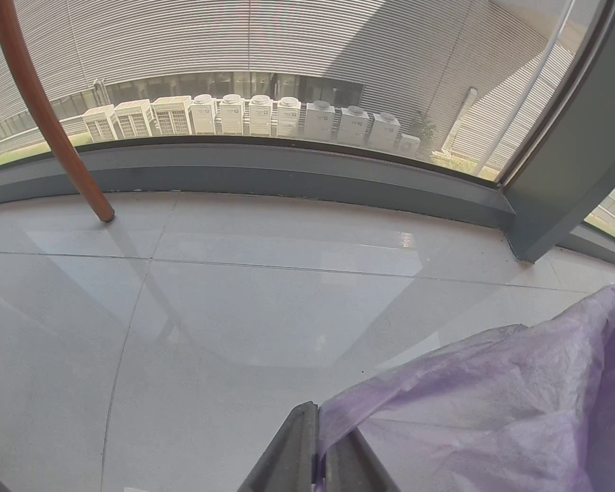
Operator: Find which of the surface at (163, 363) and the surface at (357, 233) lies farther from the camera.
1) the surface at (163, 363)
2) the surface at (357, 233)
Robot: 2) the surface at (357, 233)
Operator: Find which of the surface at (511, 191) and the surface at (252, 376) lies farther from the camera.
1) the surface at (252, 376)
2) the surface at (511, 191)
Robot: 2) the surface at (511, 191)
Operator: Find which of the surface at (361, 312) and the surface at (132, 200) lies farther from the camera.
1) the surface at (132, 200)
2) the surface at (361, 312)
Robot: 1) the surface at (132, 200)
